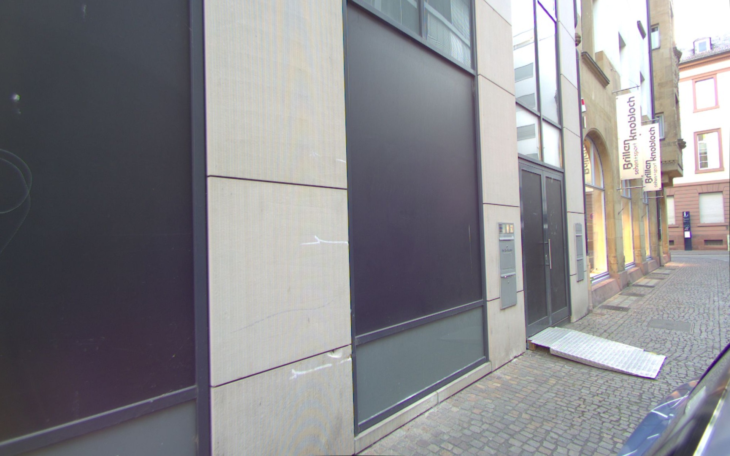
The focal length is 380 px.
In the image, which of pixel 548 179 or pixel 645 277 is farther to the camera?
pixel 645 277

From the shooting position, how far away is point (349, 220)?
2.57 meters

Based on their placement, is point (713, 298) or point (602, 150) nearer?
point (713, 298)

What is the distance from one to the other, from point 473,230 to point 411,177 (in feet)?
3.77

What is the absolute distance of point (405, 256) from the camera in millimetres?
3058

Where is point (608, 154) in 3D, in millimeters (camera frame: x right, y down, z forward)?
(6223, -1676, 9460)

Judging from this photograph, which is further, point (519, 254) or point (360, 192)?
point (519, 254)

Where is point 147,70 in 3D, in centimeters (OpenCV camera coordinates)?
(-97, -68, 173)

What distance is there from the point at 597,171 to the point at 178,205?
10805 millimetres

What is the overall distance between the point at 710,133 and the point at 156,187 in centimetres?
3727

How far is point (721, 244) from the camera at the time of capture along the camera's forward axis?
2677 cm

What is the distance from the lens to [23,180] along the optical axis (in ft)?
4.53

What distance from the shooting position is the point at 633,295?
339 inches

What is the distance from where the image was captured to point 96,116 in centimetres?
159

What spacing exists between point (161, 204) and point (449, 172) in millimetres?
2565

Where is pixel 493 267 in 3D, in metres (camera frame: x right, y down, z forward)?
(1.44, 0.46, 4.08)

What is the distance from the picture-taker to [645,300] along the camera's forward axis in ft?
25.9

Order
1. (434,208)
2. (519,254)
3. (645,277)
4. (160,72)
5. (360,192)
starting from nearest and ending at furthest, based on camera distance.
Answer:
(160,72), (360,192), (434,208), (519,254), (645,277)

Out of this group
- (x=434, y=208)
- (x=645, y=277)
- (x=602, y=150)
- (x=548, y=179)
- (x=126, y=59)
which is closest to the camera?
(x=126, y=59)

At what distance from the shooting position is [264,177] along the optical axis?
2.12 metres

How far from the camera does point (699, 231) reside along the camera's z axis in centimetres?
2765

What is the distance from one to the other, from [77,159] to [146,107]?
0.36 m

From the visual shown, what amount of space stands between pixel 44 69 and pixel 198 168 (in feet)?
2.19
